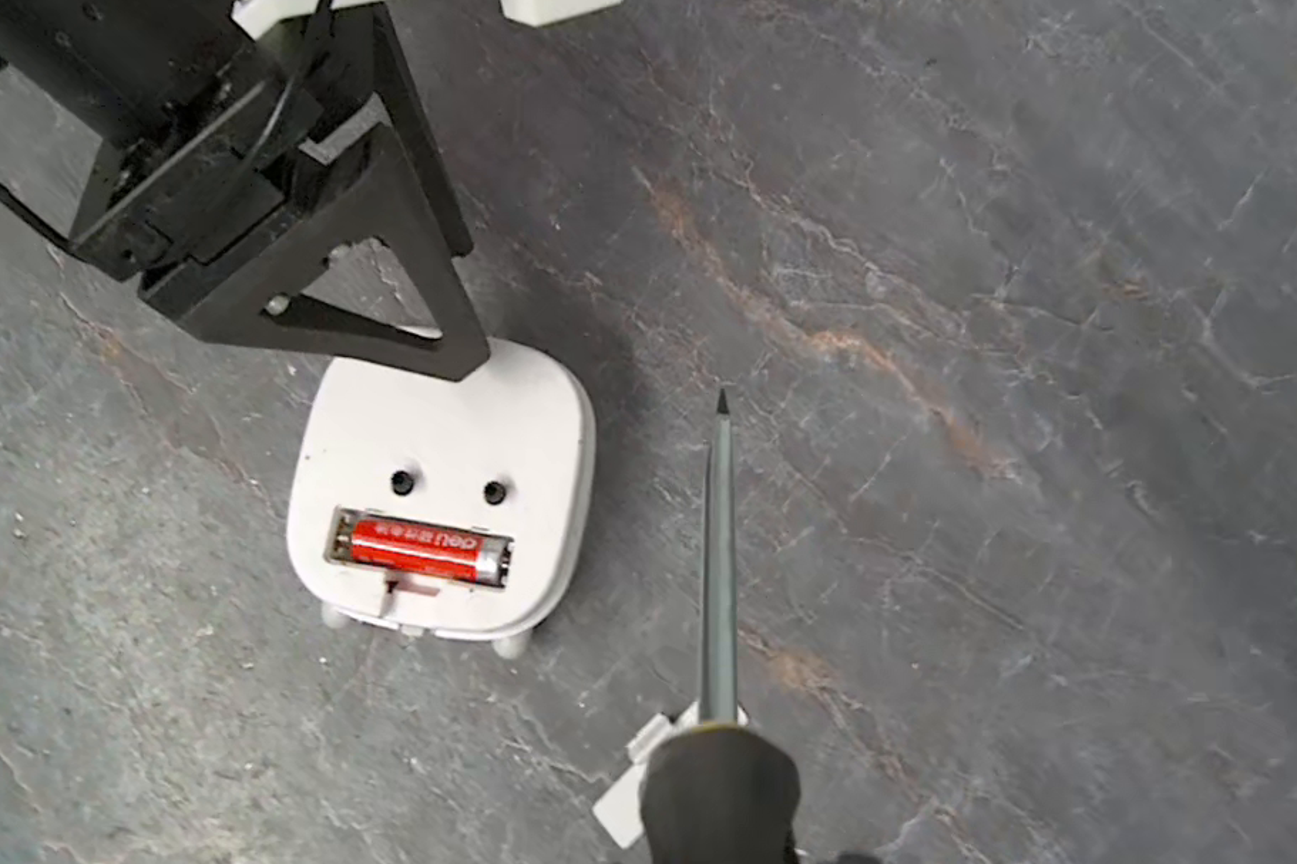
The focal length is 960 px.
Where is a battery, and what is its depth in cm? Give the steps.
Position in the image: (457, 555)
Opposite edges: (332, 533), (508, 564)
Span in pixels = √((508 − 332)² + (564 − 533)²) = 179 px
True span ≈ 5.7 cm
Distance from the camera = focal length × true span ÷ span in pixels = 960 × 5.7 ÷ 179 = 30.6 cm
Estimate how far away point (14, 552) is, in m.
0.334
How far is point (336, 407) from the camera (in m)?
0.312
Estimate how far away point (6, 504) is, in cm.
33.8
